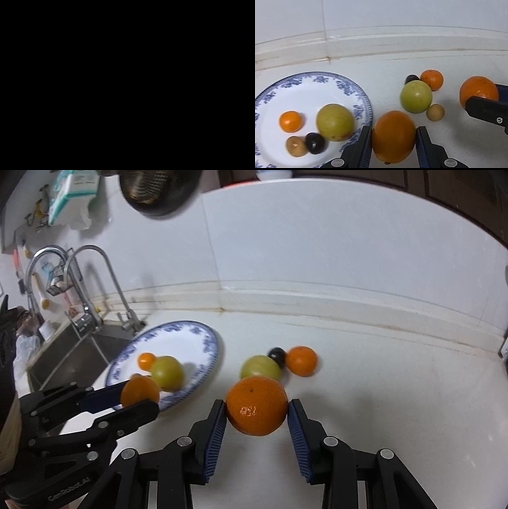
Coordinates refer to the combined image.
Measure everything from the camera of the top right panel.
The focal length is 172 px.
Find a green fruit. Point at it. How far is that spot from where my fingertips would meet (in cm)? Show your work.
Where the fingertips would meet: pixel (393, 132), depth: about 13.1 cm
Green fruit: pixel (416, 96), depth: about 24.6 cm
Ahead = object depth - fingertip depth = 24.6 - 13.1 = 11.5 cm
Right of the fingertips: about 3.2 cm
Down from the fingertips: about -2.2 cm
Distance = sqrt(ahead^2 + right^2 + down^2) = sqrt(11.5^2 + 3.2^2 + (-2.2)^2) = 12.1 cm
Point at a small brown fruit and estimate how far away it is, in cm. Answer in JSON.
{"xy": [435, 112], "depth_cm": 24.5}
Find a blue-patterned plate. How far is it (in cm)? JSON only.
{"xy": [340, 84], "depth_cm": 28.8}
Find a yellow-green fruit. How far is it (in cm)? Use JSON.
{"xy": [335, 122], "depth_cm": 19.0}
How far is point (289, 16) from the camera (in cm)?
28.8
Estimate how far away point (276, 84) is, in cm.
27.0
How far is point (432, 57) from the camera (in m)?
0.40
